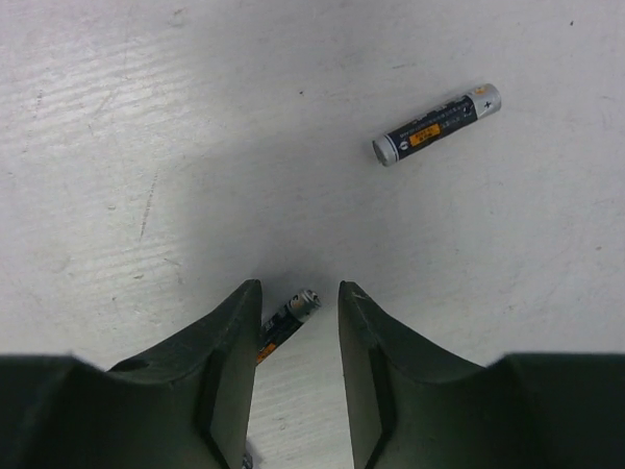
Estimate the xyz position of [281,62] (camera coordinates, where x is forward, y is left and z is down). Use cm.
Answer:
(12.5, 0.9, -5.2)

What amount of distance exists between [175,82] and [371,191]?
7.2 centimetres

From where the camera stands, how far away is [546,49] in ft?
0.45

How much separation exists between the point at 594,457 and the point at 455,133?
0.418ft

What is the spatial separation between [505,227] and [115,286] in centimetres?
14.6

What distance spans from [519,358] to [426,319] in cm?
13.9

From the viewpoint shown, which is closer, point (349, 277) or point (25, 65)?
point (25, 65)

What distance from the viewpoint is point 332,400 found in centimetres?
17.6

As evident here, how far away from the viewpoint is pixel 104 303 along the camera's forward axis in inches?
5.59

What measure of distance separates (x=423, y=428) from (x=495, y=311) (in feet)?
0.44

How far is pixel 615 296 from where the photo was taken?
7.19 inches

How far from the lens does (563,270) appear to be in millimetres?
172

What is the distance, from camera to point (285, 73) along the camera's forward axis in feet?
0.41

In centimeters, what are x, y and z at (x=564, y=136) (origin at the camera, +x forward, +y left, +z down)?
(15.0, -9.2, -3.6)

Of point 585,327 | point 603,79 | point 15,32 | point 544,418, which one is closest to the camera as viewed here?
point 544,418

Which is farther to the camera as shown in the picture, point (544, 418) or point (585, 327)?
point (585, 327)

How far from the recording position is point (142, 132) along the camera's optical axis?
125mm

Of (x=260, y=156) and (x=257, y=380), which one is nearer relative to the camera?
(x=260, y=156)

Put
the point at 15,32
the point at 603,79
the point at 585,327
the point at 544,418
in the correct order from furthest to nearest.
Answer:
the point at 585,327
the point at 603,79
the point at 15,32
the point at 544,418

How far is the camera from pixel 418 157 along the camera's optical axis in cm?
14.3

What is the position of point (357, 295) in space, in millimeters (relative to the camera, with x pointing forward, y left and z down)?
(124, -14, 18)

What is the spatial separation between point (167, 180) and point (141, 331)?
0.190 ft

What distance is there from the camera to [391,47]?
0.13m
